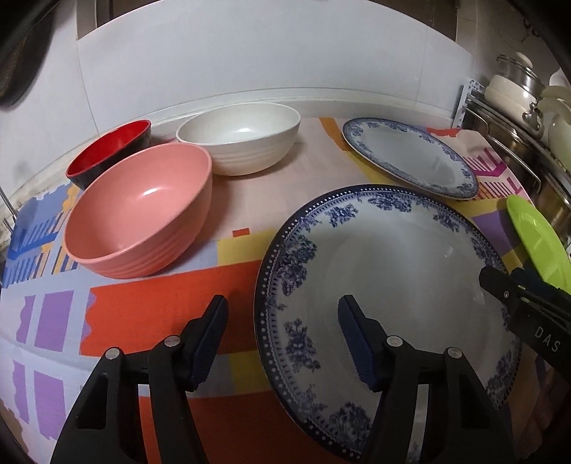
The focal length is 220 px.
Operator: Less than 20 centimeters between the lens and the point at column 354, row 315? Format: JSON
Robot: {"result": true}
